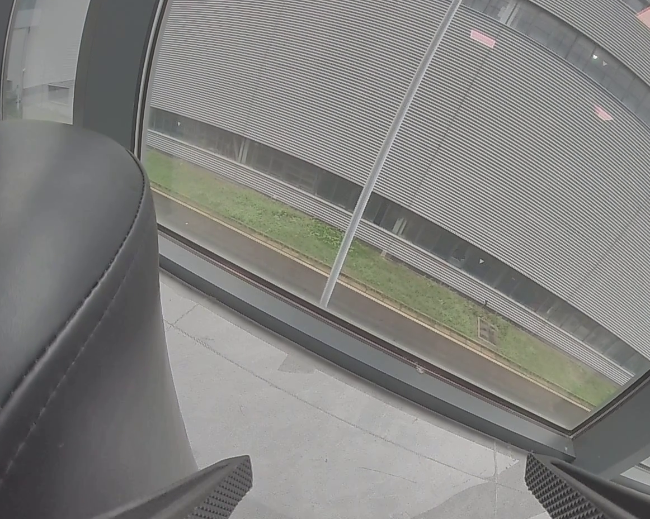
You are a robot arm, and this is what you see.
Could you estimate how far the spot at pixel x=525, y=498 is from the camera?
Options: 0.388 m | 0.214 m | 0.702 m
0.388 m
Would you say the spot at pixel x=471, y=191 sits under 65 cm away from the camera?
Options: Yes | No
Yes
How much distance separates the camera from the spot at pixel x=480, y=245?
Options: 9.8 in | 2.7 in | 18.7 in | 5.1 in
18.7 in
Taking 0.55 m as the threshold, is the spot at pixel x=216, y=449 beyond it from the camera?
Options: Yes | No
No
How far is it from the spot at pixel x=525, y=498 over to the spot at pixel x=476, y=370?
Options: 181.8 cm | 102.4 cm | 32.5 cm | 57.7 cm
32.5 cm
